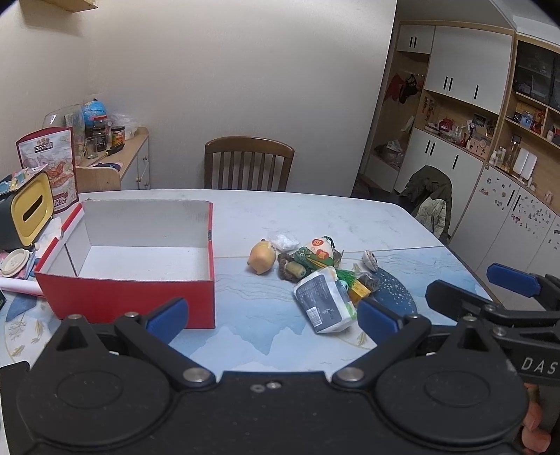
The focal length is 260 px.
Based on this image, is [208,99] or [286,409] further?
[208,99]

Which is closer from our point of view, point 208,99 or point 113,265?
point 113,265

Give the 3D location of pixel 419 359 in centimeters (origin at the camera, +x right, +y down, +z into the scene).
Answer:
(4.1, 3.5, 6.2)

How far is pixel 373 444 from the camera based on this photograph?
38 millimetres

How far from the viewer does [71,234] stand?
351 millimetres

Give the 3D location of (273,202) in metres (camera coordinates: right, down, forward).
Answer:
(-0.014, -0.104, 0.740)

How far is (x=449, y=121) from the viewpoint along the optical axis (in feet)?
7.732

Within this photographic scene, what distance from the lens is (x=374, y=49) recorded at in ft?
3.822

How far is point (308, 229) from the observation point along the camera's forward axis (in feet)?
2.150

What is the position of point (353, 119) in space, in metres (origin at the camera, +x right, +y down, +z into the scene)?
(0.451, -0.716, 1.414)

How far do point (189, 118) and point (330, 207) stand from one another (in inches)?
33.87

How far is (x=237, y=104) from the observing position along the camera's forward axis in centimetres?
117.5

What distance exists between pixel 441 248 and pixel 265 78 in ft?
3.618

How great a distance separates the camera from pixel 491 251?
1.863m

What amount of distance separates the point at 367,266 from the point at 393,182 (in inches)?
115.07

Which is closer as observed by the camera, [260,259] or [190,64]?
[260,259]

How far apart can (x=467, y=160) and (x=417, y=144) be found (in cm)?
75.8

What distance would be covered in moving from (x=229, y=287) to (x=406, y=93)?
359.1 cm

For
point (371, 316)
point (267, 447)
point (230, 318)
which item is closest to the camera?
point (267, 447)

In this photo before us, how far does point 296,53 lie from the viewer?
42.93 inches

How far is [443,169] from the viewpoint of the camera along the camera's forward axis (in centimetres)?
235.9

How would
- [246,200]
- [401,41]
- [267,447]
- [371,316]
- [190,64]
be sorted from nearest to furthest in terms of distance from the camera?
1. [267,447]
2. [371,316]
3. [246,200]
4. [190,64]
5. [401,41]

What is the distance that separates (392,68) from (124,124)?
3.528 m
